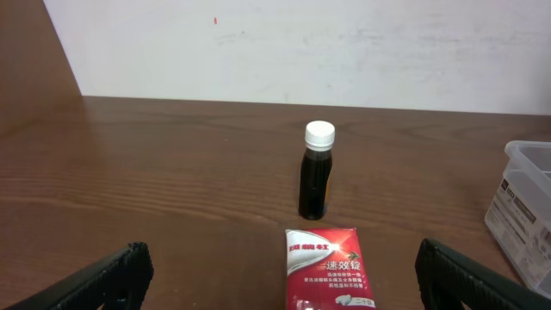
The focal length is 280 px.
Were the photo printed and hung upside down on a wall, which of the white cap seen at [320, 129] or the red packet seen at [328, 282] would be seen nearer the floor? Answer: the white cap
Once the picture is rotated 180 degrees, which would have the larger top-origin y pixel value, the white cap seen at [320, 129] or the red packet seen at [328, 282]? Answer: the white cap
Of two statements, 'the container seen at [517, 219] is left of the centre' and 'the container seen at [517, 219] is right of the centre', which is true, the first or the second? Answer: the second
